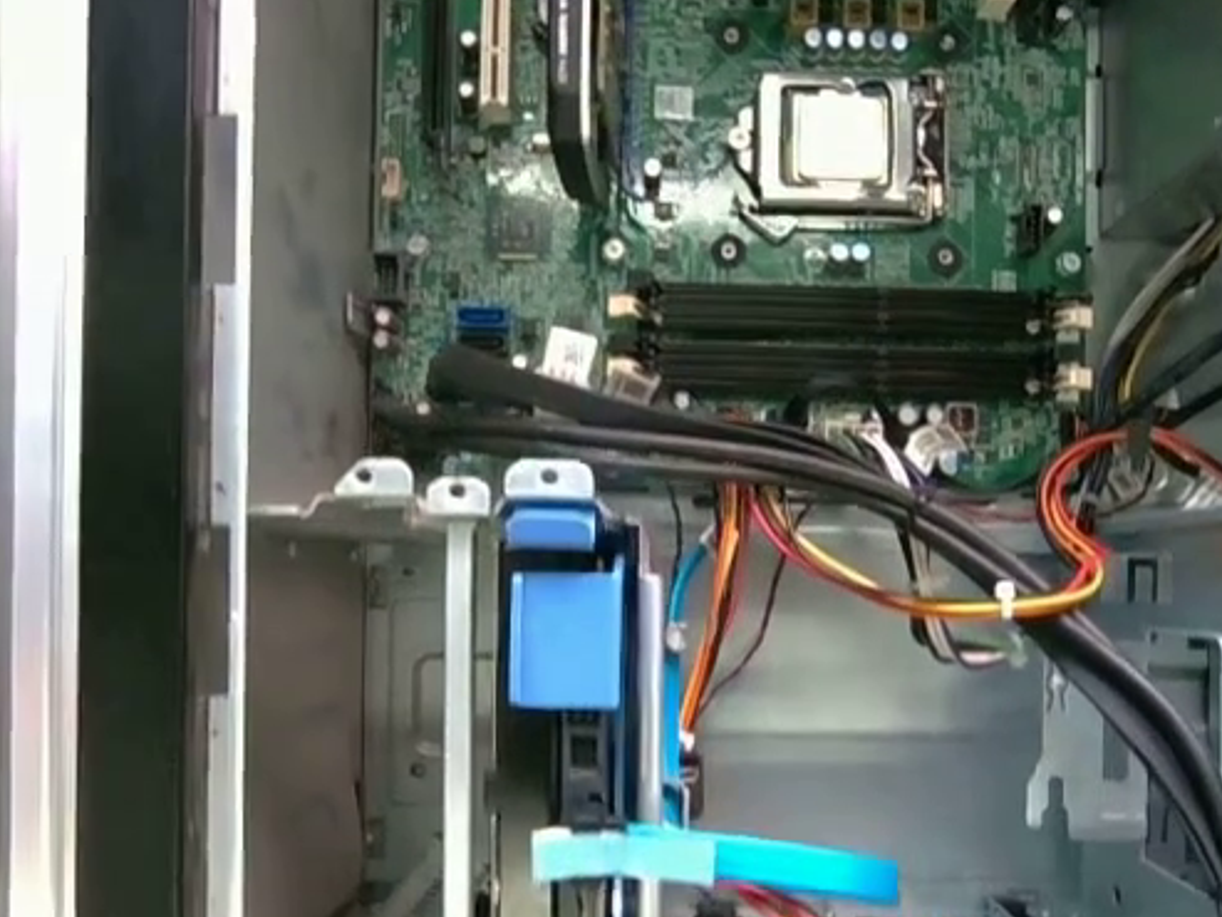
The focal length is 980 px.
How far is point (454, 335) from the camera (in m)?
0.331
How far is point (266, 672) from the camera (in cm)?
25.0
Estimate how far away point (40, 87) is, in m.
0.341
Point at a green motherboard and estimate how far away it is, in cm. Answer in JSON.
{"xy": [482, 231], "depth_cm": 33.2}
